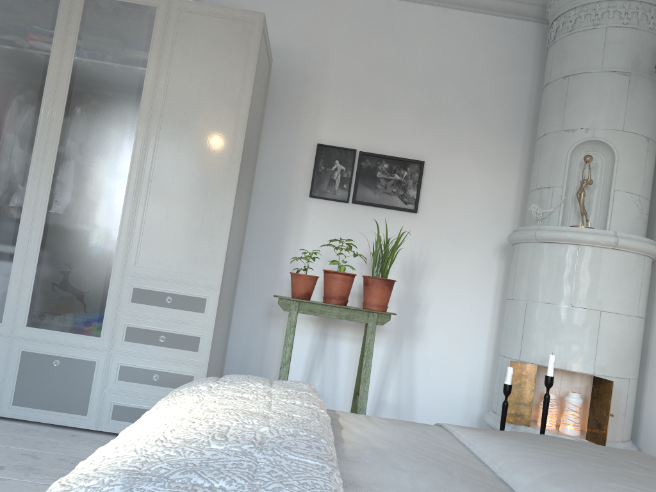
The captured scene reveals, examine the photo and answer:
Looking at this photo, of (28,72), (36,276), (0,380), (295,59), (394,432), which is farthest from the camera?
(28,72)

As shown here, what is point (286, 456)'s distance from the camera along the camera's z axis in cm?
83

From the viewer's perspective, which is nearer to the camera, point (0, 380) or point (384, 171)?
point (0, 380)

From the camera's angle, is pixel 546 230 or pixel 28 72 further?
pixel 28 72

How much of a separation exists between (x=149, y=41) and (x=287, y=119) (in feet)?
11.2

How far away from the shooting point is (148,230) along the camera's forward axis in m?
2.79

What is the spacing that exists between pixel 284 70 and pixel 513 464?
3.03 meters

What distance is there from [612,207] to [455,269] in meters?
1.00

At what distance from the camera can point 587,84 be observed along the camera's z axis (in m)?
2.98

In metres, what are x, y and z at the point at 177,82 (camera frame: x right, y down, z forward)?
(-0.75, -0.86, 2.83)

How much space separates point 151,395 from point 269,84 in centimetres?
201

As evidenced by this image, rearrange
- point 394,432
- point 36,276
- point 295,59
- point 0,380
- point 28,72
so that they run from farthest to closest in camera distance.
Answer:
point 28,72
point 36,276
point 295,59
point 0,380
point 394,432

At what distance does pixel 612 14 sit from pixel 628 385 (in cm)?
191

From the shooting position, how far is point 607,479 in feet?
3.20

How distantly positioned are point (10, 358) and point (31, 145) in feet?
11.8

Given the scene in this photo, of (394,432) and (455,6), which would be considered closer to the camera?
(394,432)

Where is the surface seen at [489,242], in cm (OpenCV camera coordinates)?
(102, -9, 359)

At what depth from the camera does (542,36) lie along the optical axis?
12.0 feet

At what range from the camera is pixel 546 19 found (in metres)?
3.64

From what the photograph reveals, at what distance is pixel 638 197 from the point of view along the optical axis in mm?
2921

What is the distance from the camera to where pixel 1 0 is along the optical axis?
583 cm

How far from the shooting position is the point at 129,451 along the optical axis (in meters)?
0.80

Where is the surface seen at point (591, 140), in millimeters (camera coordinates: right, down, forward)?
(1371, -602, 2954)
